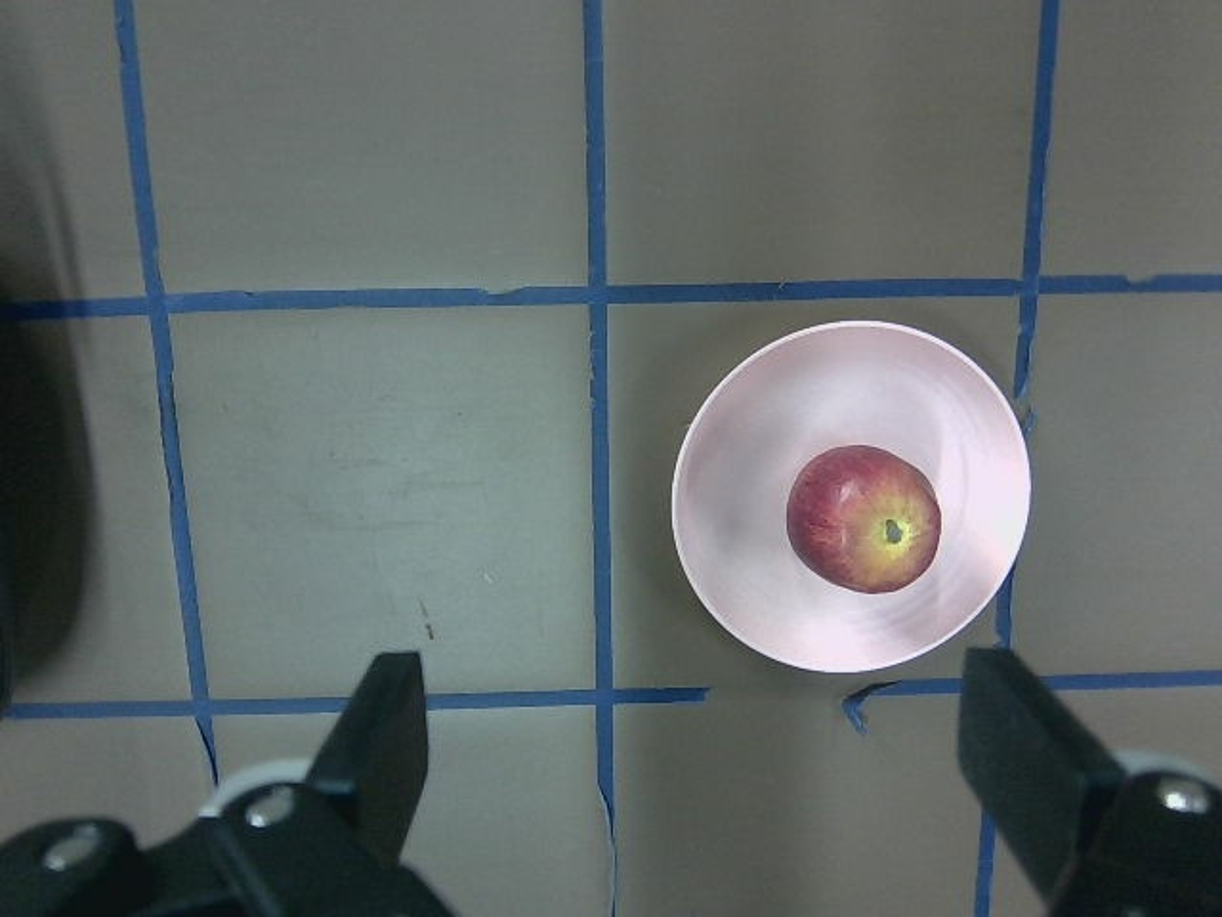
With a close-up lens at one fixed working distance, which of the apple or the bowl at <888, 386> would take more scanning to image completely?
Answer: the bowl
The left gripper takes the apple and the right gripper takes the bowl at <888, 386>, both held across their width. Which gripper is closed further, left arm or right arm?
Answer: left arm
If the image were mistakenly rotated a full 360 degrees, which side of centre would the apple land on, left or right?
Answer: right
